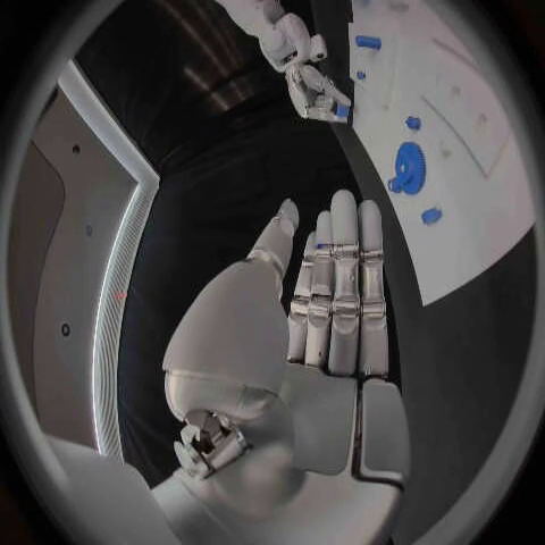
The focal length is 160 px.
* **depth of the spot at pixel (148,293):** 80.2 cm
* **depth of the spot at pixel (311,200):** 64.0 cm
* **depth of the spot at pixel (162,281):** 78.5 cm
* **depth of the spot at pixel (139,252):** 98.2 cm
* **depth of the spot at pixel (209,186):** 89.5 cm
